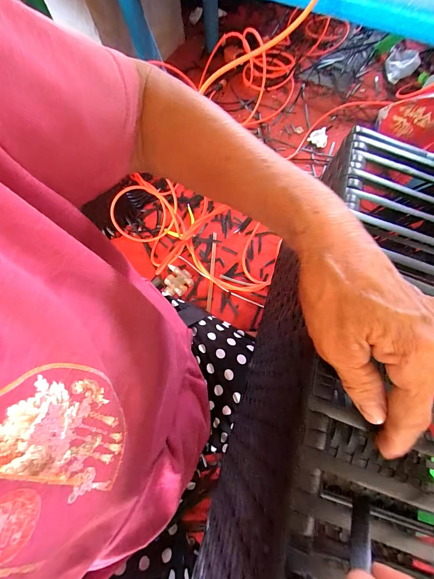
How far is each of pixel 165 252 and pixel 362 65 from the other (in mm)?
1185

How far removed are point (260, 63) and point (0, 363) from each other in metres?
1.45

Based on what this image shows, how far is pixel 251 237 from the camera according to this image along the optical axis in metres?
0.87

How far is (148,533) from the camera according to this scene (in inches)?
10.66

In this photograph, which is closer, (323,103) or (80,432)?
(80,432)

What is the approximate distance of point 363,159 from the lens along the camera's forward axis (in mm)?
255

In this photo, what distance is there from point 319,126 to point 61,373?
125.3 cm

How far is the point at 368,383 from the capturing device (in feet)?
0.48

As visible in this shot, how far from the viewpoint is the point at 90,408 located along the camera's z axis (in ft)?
0.53

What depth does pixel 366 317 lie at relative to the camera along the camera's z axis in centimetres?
13.0

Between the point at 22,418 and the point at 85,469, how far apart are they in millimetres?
60

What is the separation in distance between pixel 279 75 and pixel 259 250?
2.756 ft

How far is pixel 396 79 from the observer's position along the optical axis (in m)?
1.07

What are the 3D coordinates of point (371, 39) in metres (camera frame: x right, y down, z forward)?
(0.668, -1.080, 1.145)

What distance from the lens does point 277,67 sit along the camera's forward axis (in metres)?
1.11

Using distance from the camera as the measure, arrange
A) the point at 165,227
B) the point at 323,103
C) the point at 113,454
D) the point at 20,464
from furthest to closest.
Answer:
the point at 323,103 → the point at 165,227 → the point at 113,454 → the point at 20,464

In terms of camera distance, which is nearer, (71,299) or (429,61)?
(71,299)

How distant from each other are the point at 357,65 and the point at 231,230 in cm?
97.1

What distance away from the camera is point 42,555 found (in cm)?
13.3

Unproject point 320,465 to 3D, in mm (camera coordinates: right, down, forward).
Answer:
(60, 103, 154)

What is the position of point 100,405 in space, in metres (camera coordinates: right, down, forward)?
(-0.072, 0.072, 0.164)

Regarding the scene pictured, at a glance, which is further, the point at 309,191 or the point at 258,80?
the point at 258,80

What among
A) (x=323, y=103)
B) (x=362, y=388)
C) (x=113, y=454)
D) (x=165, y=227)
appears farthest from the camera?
(x=323, y=103)
